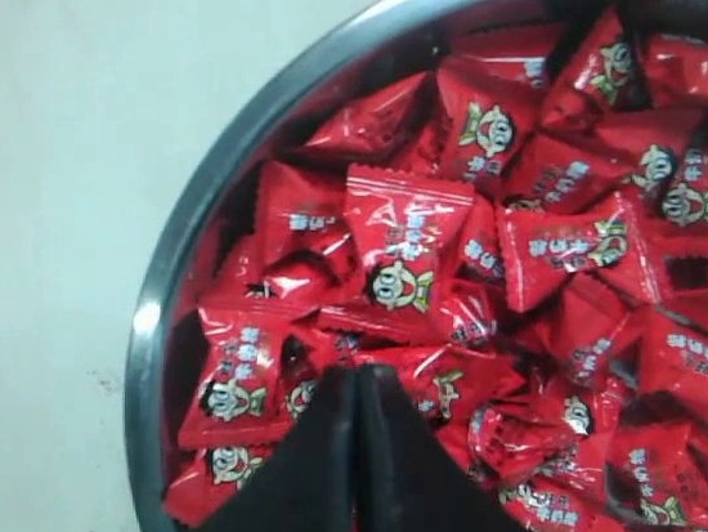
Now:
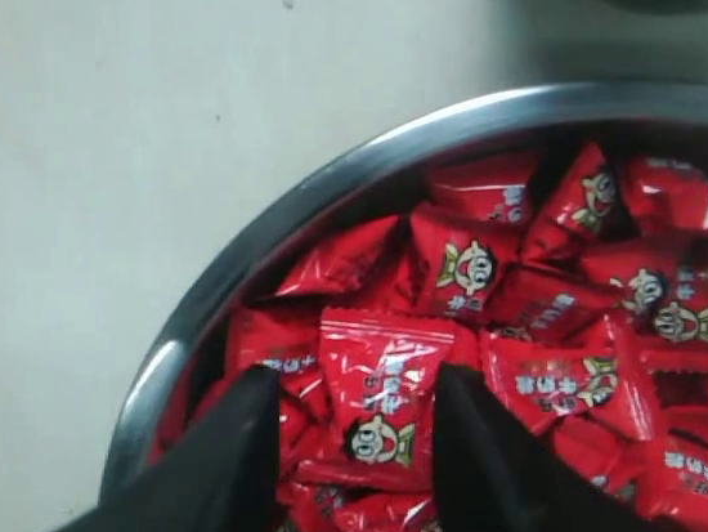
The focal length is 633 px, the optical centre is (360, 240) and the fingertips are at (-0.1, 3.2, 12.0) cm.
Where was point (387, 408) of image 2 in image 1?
[408, 255]
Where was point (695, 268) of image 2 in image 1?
[703, 151]
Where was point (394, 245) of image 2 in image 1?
[419, 108]
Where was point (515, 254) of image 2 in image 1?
[534, 124]
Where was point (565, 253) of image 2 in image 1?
[581, 122]
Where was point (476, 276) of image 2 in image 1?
[496, 139]
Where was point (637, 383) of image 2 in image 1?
[644, 249]
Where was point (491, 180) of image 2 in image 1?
[512, 53]
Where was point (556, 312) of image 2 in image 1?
[570, 181]
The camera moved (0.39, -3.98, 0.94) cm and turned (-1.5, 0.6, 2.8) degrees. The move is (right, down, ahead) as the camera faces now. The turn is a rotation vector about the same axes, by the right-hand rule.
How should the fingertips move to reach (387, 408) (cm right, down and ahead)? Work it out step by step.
Same point in image 1: (408, 255)
Lens distortion: small
Corrected for the turn = (408, 255) rotated by (1.5, -0.6, -2.8) degrees = (402, 236)
Parallax in y = 236 - 408 = -172 px
Pixels from centre = 236 - 240 = -4 px
Depth = (focal length × move down - pixels from centre × move ahead) / parallax = (633 × (-3.98) - (-4) × 0.94) / (-172) = (-2519.34 - (-3.76)) / (-172) = -2515.58 / (-172) = 14.6 cm
Right of the camera = (x - centre x) × depth / focal length = (387 - 360) × 14.6 / 633 = 0.6 cm
Down from the camera = (y - centre y) × depth / focal length = (408 - 240) × 14.6 / 633 = 3.9 cm
From the fingertips = (right, down, depth) - fingertips = (0.6, 3.9, 14.6) - (-0.1, 3.2, 12.0) = (0.7, 0.7, 2.6) cm
Would closing now pinch that exact spot? no
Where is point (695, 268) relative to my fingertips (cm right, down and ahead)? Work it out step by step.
Same point in image 1: (703, 151)
Lens distortion: small
Corrected for the turn = (703, 151) rotated by (1.5, -0.6, -2.8) degrees = (691, 118)
Parallax in y = 118 - 268 = -150 px
Pixels from centre = 118 - 240 = -122 px
Depth = (focal length × move down - pixels from centre × move ahead) / parallax = (633 × (-3.98) - (-122) × 0.94) / (-150) = (-2519.34 - (-114.68)) / (-150) = -2404.66 / (-150) = 16.0 cm
Right of the camera = (x - centre x) × depth / focal length = (695 - 360) × 16.0 / 633 = 8.5 cm
Down from the camera = (y - centre y) × depth / focal length = (268 - 240) × 16.0 / 633 = 0.7 cm
From the fingertips = (right, down, depth) - fingertips = (8.5, 0.7, 16.0) - (-0.1, 3.2, 12.0) = (8.6, -2.5, 4.0) cm
Would closing now pinch that exact spot? no
